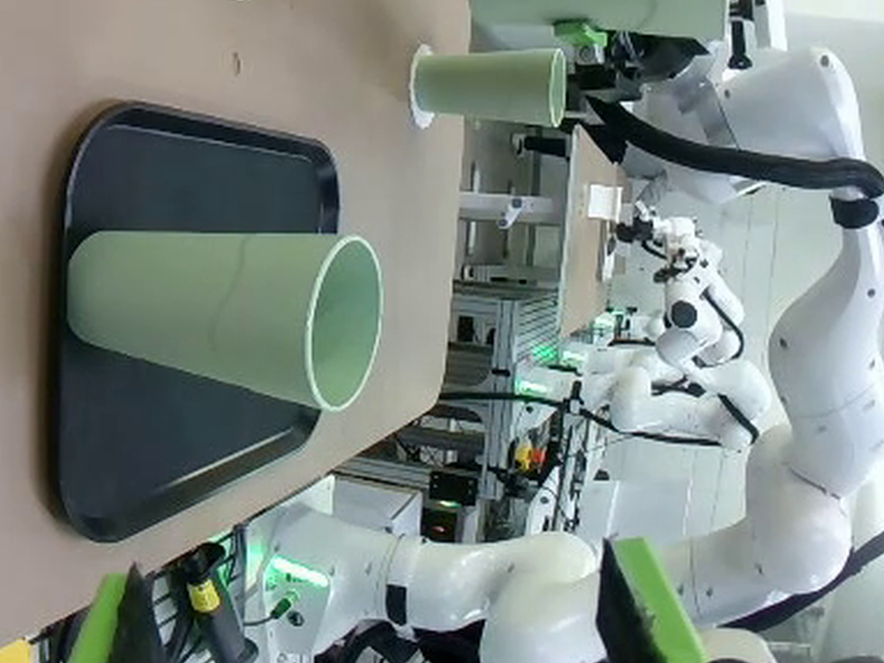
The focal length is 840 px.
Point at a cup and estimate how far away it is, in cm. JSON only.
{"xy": [264, 315], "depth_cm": 37.4}
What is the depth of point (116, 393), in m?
0.489
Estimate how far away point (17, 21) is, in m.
0.384
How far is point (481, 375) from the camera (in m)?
2.668
